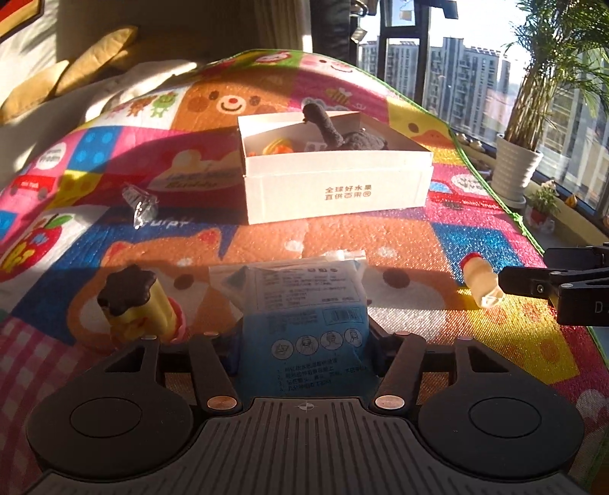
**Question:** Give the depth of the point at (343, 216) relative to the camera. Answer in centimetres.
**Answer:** 28.3 centimetres.

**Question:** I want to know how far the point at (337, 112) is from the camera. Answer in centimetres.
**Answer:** 40.3 centimetres.

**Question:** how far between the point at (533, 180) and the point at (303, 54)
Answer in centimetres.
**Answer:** 179.0 centimetres.

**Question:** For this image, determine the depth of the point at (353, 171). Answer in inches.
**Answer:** 10.2 inches.

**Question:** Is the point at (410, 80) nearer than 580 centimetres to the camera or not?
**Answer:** Yes.

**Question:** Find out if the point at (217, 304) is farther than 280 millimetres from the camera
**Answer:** No.

